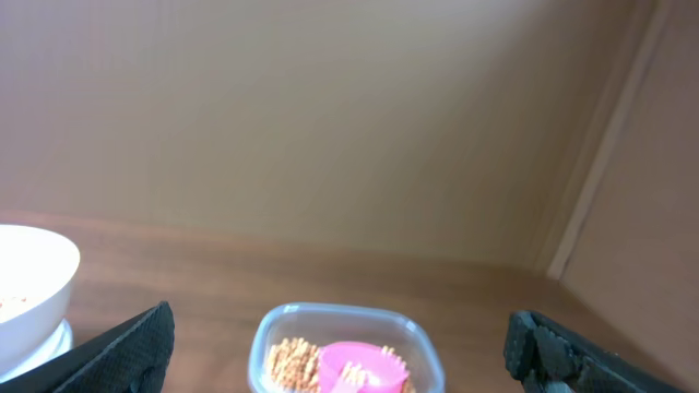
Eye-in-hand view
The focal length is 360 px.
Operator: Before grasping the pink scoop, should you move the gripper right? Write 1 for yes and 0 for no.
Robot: 1
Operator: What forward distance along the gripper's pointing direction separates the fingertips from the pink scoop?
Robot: approximately 154 mm
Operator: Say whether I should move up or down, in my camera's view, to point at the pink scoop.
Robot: down
